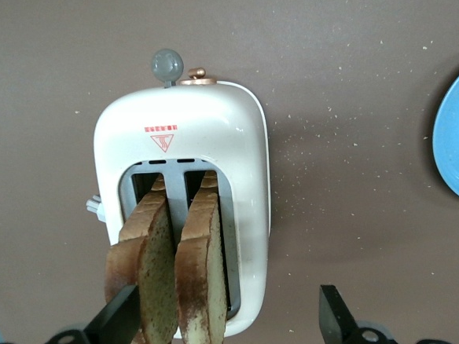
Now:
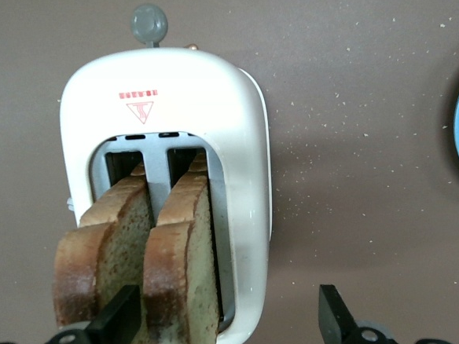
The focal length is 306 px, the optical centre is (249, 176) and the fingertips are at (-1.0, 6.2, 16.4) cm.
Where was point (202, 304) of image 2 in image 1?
[216, 299]
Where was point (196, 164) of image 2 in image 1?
[206, 180]
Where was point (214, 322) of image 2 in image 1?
[224, 312]
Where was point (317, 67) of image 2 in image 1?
[312, 84]
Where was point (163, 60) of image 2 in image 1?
[180, 99]
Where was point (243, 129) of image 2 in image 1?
[247, 156]
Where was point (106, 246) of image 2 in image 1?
[142, 256]
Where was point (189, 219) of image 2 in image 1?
[206, 234]
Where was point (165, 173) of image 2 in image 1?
[182, 191]
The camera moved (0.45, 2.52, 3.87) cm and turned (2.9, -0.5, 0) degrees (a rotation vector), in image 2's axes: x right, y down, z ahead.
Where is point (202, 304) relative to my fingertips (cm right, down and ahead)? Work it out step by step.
Same point in image 1: (216, 299)
Lens distortion: small
Corrected for the turn = (216, 299) rotated by (-2.9, 0.5, 0) degrees = (218, 317)
Shift in x = 218 - 202 = 16 px
Pixels from centre = 218 - 249 = -31 px
Depth = (focal length × move right - pixels from centre × move ahead) / shift = (306 × 0.45 - (-31) × 3.87) / 16 = (137.7 - (-119.97)) / 16 = 257.67 / 16 = 16.1 cm
Right of the camera = (x - centre x) × depth / focal length = (202 - 249) × 16.1 / 306 = -2.5 cm
Down from the camera = (y - centre y) × depth / focal length = (304 - 176) × 16.1 / 306 = 6.7 cm
Offset = (right, down, depth) - fingertips = (-2.5, 6.7, 16.1) - (-1.0, 6.2, 16.4) = (-1.5, 0.5, -0.3) cm
Between the fingers? yes
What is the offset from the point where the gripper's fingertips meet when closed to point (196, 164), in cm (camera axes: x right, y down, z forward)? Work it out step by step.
Same point in image 1: (206, 180)
Lens distortion: small
Corrected for the turn = (206, 180) rotated by (-2.9, 0.5, 0) degrees = (209, 196)
Shift in y = 196 - 164 = 32 px
Pixels from centre = 196 - 176 = 20 px
Depth = (focal length × move down - pixels from centre × move ahead) / shift = (306 × 2.52 - 20 × 3.87) / 32 = (771.12 - 77.4) / 32 = 693.72 / 32 = 21.7 cm
Right of the camera = (x - centre x) × depth / focal length = (196 - 249) × 21.7 / 306 = -3.8 cm
Down from the camera = (y - centre y) × depth / focal length = (164 - 176) × 21.7 / 306 = -0.9 cm
Offset = (right, down, depth) - fingertips = (-3.8, -0.9, 21.7) - (-1.0, 6.2, 16.4) = (-2.8, -7.1, 5.3) cm
Between the fingers? no
